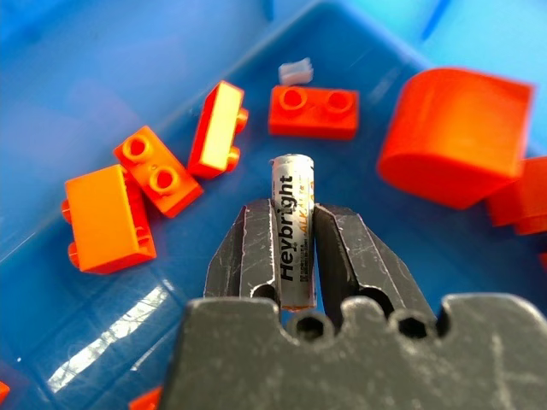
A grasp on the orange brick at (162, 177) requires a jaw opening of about 0.017 meters.
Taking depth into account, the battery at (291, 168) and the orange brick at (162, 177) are 0.051 meters apart.
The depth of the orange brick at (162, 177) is 0.125 meters.
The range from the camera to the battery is 0.102 meters.
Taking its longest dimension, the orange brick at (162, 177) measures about 0.033 meters.
